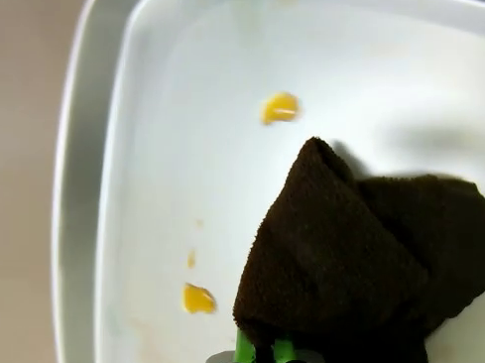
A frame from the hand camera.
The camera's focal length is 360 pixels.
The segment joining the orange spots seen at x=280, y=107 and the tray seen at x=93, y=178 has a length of 0.12 m.
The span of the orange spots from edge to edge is 0.02 m.
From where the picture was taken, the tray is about 0.20 m away.
